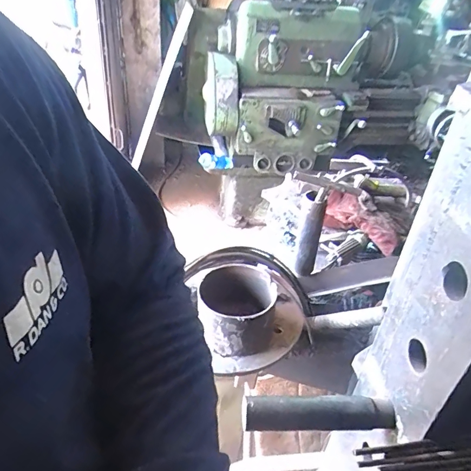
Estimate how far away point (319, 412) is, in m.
0.404
